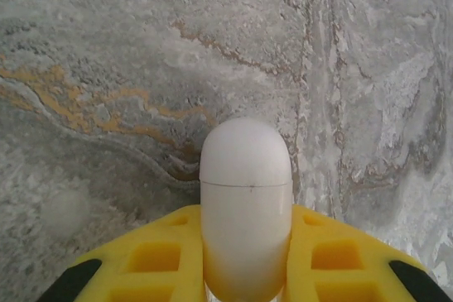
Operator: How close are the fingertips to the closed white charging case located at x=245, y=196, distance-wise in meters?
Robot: 0.031 m.
